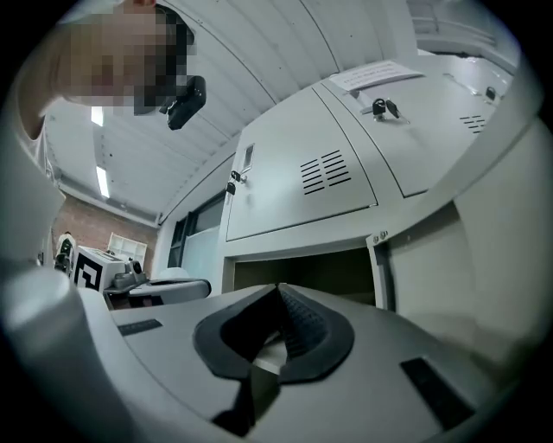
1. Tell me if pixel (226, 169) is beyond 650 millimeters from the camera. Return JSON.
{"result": true}
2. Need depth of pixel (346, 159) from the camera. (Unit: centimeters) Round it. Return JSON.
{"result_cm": 16}
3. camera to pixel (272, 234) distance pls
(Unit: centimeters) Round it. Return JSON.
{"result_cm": 19}
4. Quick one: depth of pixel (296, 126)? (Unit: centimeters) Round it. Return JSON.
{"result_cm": 25}
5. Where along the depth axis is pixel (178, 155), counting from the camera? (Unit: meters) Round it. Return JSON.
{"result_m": 1.53}
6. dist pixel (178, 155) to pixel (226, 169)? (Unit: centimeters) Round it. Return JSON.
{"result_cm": 87}
